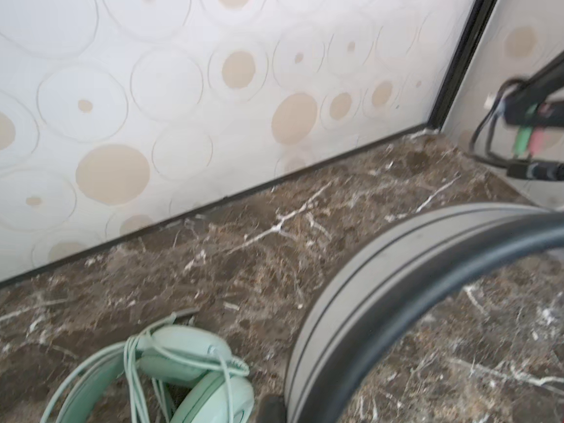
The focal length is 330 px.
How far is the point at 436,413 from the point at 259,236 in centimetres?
35.6

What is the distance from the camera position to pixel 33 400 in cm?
40.3

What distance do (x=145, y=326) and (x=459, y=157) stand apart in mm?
711

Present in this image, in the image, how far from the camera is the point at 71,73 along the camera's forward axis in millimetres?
420

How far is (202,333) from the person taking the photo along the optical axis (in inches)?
14.41

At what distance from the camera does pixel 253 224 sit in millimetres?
596

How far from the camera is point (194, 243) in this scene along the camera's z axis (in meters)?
0.564

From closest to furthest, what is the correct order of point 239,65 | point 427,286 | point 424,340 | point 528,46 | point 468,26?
point 427,286
point 424,340
point 239,65
point 528,46
point 468,26

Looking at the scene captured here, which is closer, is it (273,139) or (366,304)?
(366,304)

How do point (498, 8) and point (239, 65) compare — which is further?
point (498, 8)

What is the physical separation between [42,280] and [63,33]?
33.3 cm

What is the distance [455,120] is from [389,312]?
91.0 cm

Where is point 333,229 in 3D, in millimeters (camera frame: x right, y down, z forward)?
(95, 31, 594)

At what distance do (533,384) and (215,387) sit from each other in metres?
0.423

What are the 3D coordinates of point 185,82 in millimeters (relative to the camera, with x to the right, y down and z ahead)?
(-142, -178, 500)

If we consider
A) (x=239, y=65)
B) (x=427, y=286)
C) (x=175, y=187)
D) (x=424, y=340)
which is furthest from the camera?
(x=175, y=187)

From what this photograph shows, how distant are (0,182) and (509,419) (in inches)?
28.44

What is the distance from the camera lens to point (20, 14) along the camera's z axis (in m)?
0.365

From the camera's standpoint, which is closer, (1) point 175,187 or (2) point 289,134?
(1) point 175,187

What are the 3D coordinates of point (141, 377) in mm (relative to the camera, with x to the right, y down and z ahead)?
(-181, 201, 423)

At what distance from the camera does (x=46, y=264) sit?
55.4cm

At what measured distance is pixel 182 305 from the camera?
490 millimetres

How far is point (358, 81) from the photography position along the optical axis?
0.670 m
